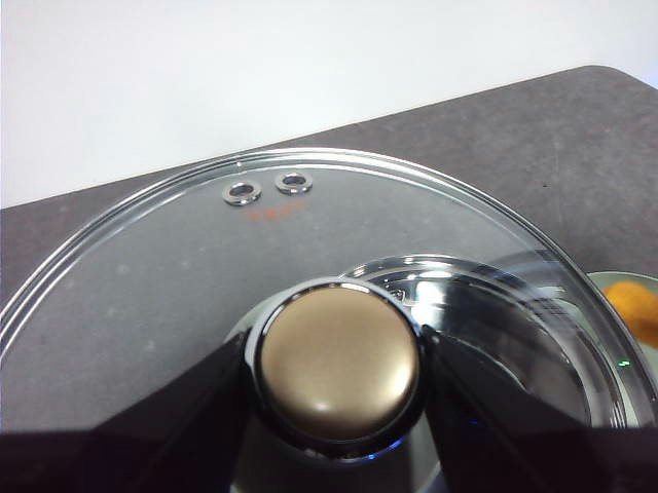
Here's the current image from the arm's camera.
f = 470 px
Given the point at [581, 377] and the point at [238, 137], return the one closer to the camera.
the point at [581, 377]

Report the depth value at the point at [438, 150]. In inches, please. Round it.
roughly 31 inches

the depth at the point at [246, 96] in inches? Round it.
roughly 29 inches

